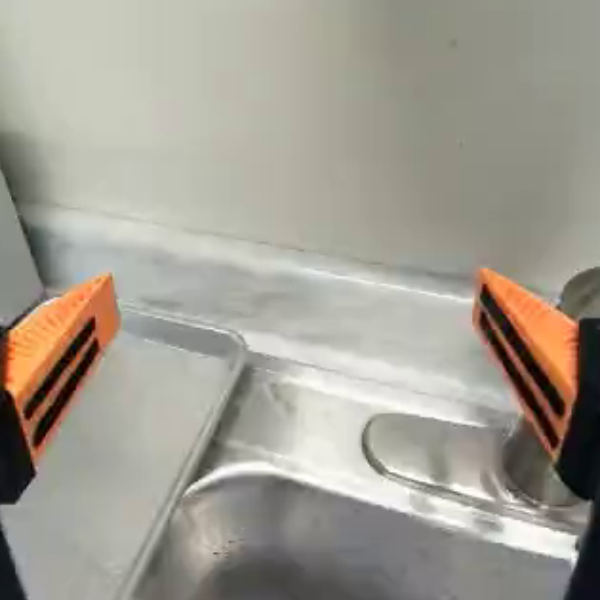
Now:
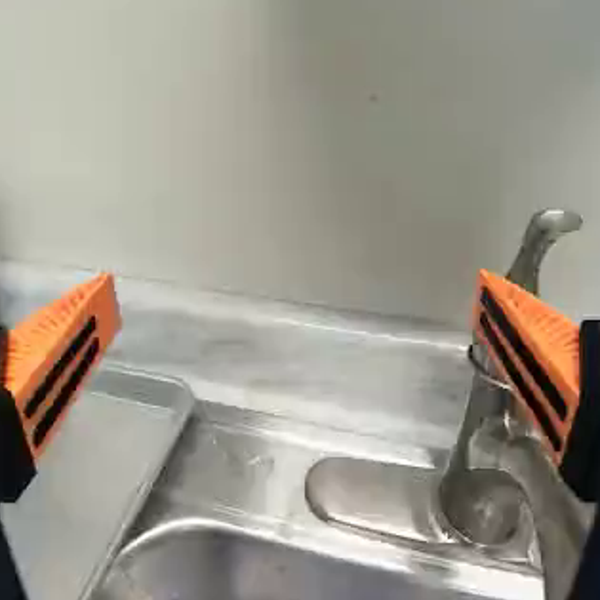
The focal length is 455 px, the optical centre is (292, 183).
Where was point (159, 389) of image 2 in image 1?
[212, 340]
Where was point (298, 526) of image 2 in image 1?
[356, 478]
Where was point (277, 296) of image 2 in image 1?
[334, 251]
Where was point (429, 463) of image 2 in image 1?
[491, 423]
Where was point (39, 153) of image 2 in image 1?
[93, 98]
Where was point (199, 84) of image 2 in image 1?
[265, 26]
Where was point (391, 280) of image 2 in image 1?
[457, 240]
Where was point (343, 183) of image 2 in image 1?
[415, 136]
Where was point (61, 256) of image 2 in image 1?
[114, 204]
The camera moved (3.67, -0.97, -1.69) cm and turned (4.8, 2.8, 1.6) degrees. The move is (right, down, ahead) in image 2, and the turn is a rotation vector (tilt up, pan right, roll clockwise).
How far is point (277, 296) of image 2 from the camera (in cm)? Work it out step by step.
Same point in image 1: (334, 251)
Lens distortion: small
Corrected for the turn = (334, 251) rotated by (-4.8, -2.8, -1.6) degrees = (315, 289)
Parallax in x = 315 - 277 = 38 px
Pixels from centre = 315 - 292 = 23 px
Depth = (focal length × move right - pixels from centre × move ahead) / parallax = (455 × 3.67 - 23 × (-1.69)) / 38 = (1669.85 - (-38.87)) / 38 = 1708.72 / 38 = 45.0 cm
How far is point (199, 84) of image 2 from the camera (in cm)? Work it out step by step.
Same point in image 1: (265, 26)
Lens distortion: small
Corrected for the turn = (265, 26) rotated by (-4.8, -2.8, -1.6) degrees = (240, 68)
Parallax in x = 240 - 199 = 41 px
Pixels from centre = 240 - 292 = -52 px
Depth = (focal length × move right - pixels from centre × move ahead) / parallax = (455 × 3.67 - (-52) × (-1.69)) / 41 = (1669.85 - 87.88) / 41 = 1581.97 / 41 = 38.6 cm
